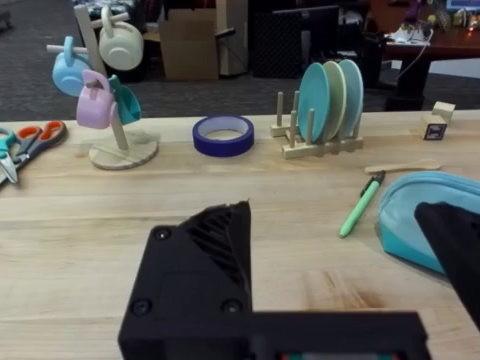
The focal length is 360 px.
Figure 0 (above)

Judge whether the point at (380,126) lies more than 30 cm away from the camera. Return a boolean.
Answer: true
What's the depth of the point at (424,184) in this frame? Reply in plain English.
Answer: The point at (424,184) sits about 34 cm away.
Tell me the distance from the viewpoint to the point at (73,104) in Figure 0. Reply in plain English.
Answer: 293 cm, roughly.
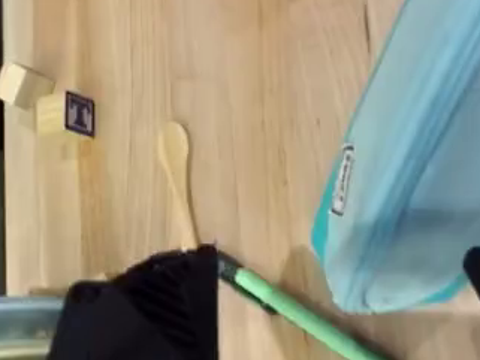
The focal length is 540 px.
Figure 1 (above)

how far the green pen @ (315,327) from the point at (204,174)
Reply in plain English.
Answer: My estimate is 12 cm.
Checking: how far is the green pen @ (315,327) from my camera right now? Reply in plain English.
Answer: The green pen @ (315,327) sits about 29 cm away.
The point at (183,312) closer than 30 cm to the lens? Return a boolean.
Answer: true
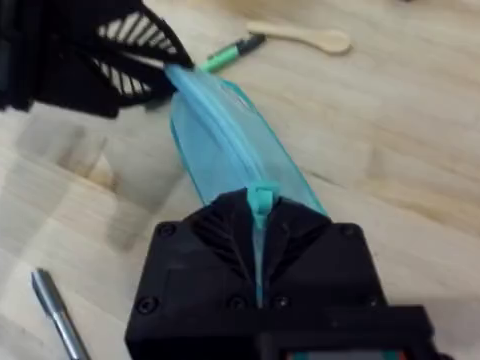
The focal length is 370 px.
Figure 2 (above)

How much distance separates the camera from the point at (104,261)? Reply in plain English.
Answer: Somewhere near 33 cm.
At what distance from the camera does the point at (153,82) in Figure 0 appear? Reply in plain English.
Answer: The camera is 319 cm from the point at (153,82) in Figure 0.
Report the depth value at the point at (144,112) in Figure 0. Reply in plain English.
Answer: It's 271 cm away.
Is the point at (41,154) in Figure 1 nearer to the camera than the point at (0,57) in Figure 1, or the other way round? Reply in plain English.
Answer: The point at (41,154) in Figure 1 is nearer the lens.
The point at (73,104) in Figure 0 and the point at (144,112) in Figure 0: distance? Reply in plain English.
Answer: roughly 66 cm
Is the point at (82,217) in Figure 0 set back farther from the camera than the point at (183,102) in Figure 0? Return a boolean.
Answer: false
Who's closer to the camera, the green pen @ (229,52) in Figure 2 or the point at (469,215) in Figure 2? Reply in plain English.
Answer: The closer one is the point at (469,215) in Figure 2.
